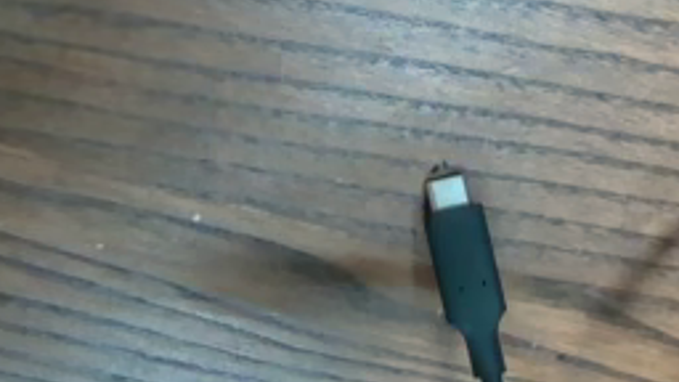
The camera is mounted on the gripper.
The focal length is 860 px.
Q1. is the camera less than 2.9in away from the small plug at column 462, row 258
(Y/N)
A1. N

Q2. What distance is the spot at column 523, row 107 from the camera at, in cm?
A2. ~17.4cm

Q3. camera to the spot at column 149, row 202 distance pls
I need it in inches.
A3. ~6.6in

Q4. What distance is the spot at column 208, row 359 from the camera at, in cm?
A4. ~17.9cm

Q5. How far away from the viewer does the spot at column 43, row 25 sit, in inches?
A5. ~6.2in

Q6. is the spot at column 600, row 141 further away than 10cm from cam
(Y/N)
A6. Y

